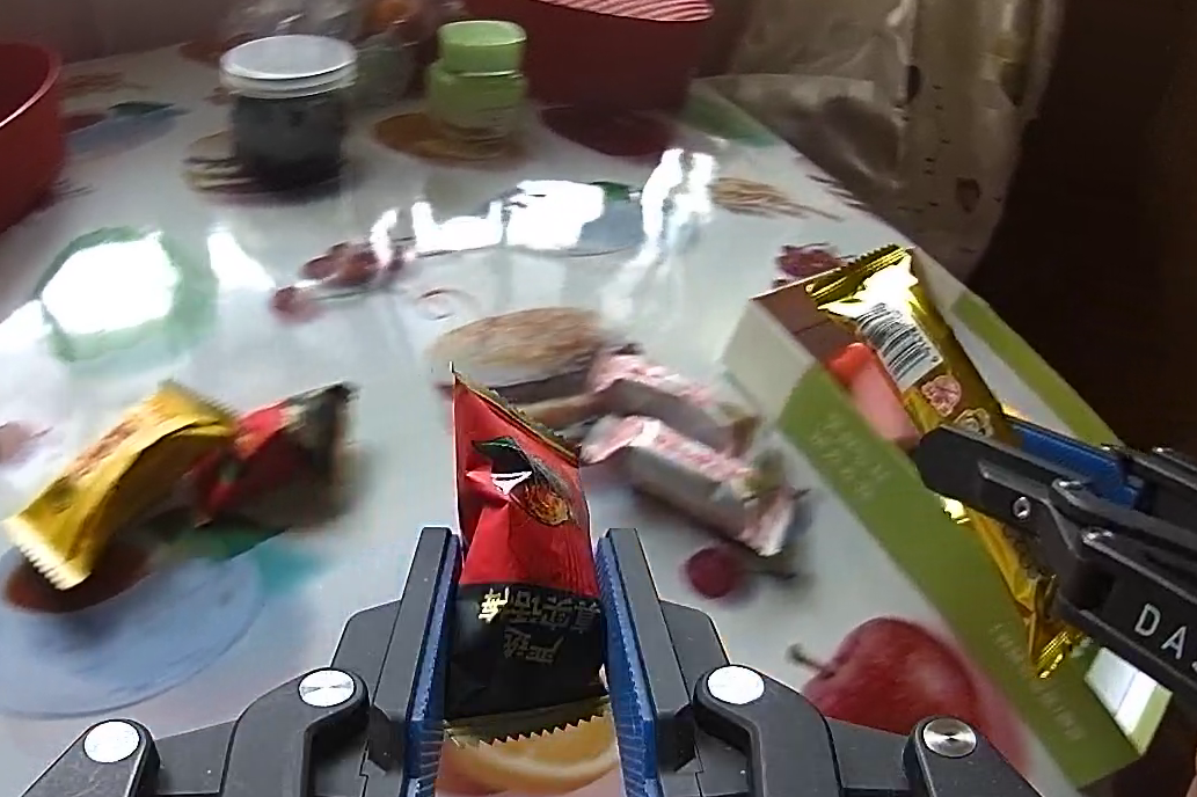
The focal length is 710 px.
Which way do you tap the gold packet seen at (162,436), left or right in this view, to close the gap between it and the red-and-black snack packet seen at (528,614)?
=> Right.
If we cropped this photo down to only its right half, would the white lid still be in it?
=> No.
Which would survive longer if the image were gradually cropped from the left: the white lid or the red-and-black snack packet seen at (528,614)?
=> The red-and-black snack packet.
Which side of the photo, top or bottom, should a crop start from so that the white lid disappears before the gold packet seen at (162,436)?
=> Top.
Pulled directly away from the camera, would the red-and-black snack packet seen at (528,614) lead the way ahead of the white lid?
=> No.
